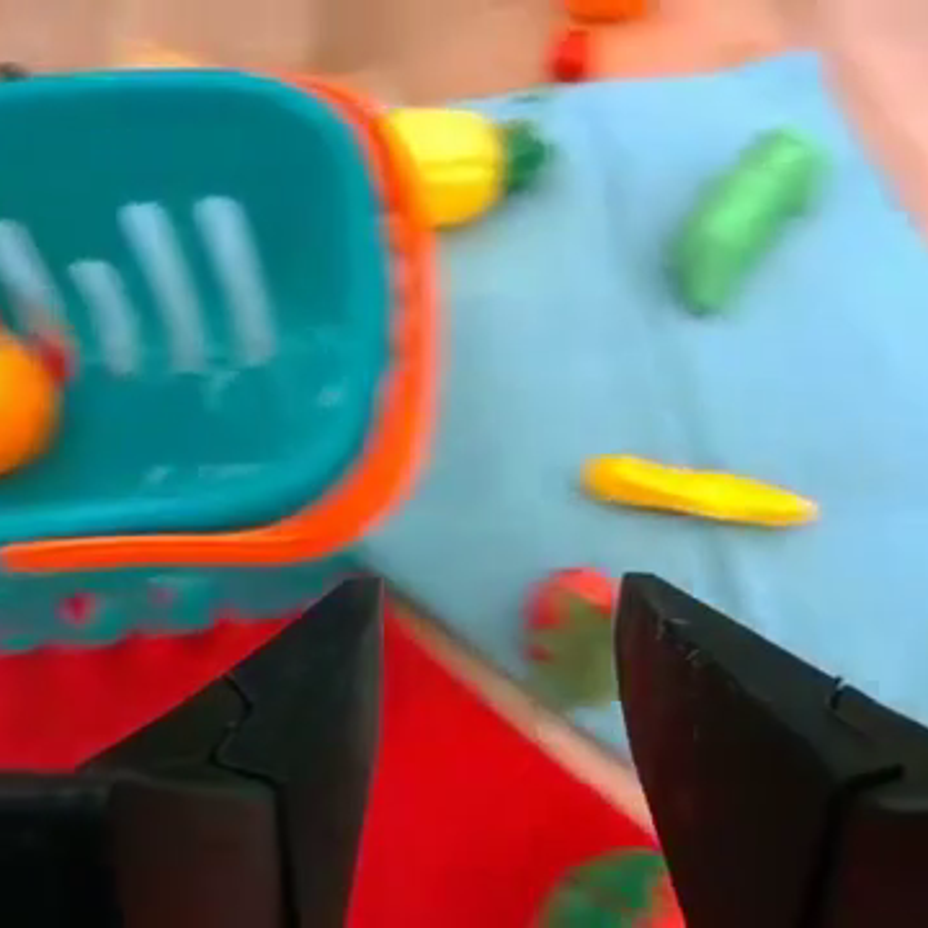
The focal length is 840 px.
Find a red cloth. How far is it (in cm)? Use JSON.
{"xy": [488, 821], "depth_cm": 21.8}
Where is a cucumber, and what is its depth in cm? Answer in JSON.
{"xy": [761, 192], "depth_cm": 30.7}
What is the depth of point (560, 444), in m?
0.283
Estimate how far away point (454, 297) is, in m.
0.325
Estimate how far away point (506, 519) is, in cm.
26.9
